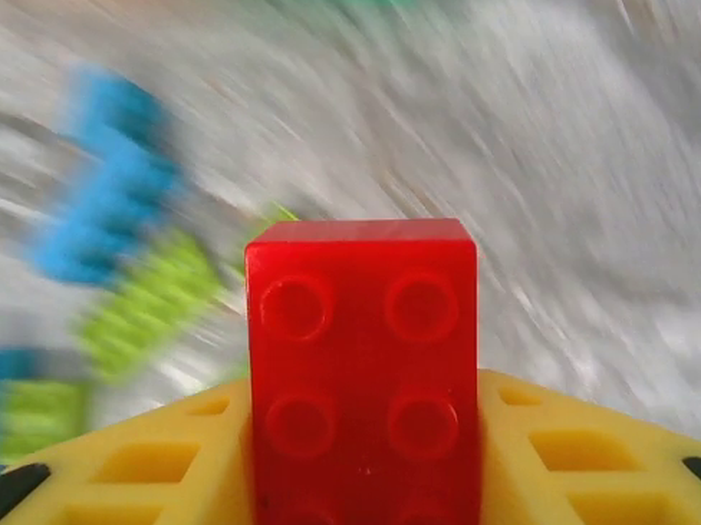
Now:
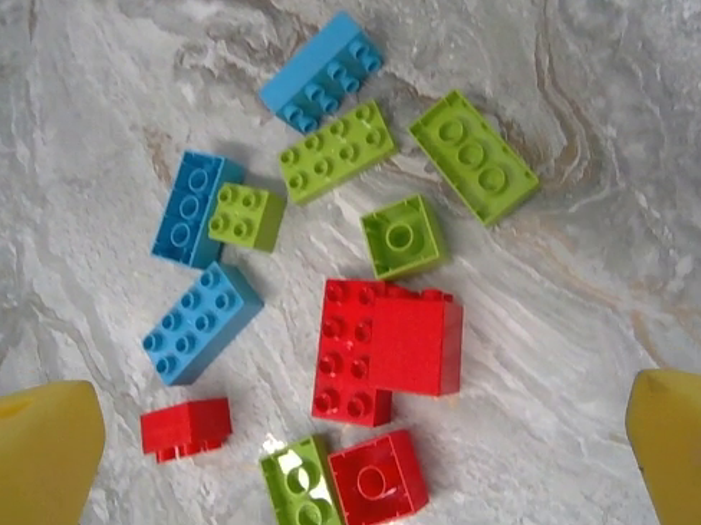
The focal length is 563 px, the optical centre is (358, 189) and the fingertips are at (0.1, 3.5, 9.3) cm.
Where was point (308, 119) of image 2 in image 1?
[100, 268]
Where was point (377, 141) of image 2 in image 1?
[194, 286]
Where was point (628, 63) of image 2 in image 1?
[471, 137]
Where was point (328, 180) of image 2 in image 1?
[147, 352]
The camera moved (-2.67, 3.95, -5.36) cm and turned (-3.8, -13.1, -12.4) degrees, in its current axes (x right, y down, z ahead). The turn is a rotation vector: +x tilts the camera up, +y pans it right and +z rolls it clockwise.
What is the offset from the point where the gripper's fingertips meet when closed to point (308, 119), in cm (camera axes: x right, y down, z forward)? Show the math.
In image 1: (100, 268)
Lens distortion: small
With the camera's turn undone = (100, 268) rotated by (3.8, 13.1, 12.4) degrees = (237, 186)
Shift in x = 237 - 308 = -71 px
Pixels from centre = 237 - 358 = -121 px
Depth = (focal length * move right - pixels from centre * move ahead) / shift = (563 * (-2.67) - (-121) * (-5.36)) / (-71) = (-1503.21 - 648.56) / (-71) = -2151.77 / (-71) = 30.3 cm
Right of the camera = (x - centre x) * depth / focal length = (308 - 358) * 30.3 / 563 = -2.7 cm
Down from the camera = (y - centre y) * depth / focal length = (119 - 189) * 30.3 / 563 = -3.8 cm
Offset = (right, down, depth) - fingertips = (-2.7, -3.8, 30.3) - (0.1, 3.5, 9.3) = (-2.8, -7.3, 21.0) cm
Would closing now pinch that exact spot? no
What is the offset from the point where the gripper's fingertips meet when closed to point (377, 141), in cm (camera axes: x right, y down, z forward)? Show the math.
In image 1: (194, 286)
Lens distortion: small
With the camera's turn undone = (194, 286) rotated by (3.8, 13.1, 12.4) degrees = (315, 223)
Shift in y = 223 - 141 = 82 px
Pixels from centre = 223 - 189 = 34 px
Depth = (focal length * move down - pixels from centre * move ahead) / shift = (563 * 3.95 - 34 * (-5.36)) / 82 = (2223.85 - (-182.24)) / 82 = 2406.09 / 82 = 29.3 cm
Right of the camera = (x - centre x) * depth / focal length = (377 - 358) * 29.3 / 563 = 1.0 cm
Down from the camera = (y - centre y) * depth / focal length = (141 - 189) * 29.3 / 563 = -2.5 cm
Offset = (right, down, depth) - fingertips = (1.0, -2.5, 29.3) - (0.1, 3.5, 9.3) = (0.9, -6.0, 20.0) cm
Would closing now pinch that exact spot? no
